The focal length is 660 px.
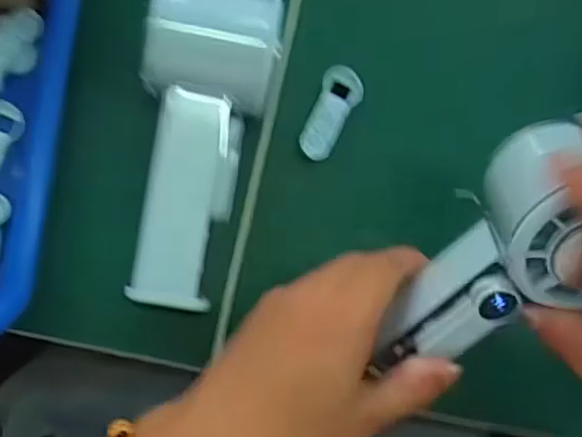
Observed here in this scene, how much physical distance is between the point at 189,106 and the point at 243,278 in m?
0.094

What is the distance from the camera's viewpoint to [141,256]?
0.308 metres

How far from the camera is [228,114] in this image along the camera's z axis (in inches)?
12.33

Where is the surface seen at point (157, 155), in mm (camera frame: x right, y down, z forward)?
(-62, -29, 306)

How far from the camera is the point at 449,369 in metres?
0.274

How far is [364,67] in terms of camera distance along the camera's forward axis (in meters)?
0.424

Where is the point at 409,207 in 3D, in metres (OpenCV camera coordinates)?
(0.078, -0.007, 0.435)

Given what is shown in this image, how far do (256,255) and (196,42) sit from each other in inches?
4.47

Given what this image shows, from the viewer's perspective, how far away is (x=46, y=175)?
0.304 m

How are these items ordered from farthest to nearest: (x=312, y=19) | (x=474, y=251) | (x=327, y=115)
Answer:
(x=312, y=19)
(x=327, y=115)
(x=474, y=251)

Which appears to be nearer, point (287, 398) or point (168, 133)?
point (287, 398)

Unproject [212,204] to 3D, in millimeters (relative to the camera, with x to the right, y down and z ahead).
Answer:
(-37, -7, 310)

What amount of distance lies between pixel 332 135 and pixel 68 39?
0.136m

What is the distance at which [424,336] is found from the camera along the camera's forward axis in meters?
0.281

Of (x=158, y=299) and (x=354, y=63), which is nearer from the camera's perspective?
(x=158, y=299)

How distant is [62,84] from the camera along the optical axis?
0.999 feet

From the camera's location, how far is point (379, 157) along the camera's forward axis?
43.4 centimetres

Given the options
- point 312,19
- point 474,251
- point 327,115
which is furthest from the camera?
point 312,19

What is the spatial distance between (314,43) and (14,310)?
0.244 metres

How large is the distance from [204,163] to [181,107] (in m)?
0.027

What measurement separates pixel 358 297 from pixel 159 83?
0.134 m

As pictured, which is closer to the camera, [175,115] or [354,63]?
[175,115]

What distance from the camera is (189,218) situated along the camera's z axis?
30.7 cm
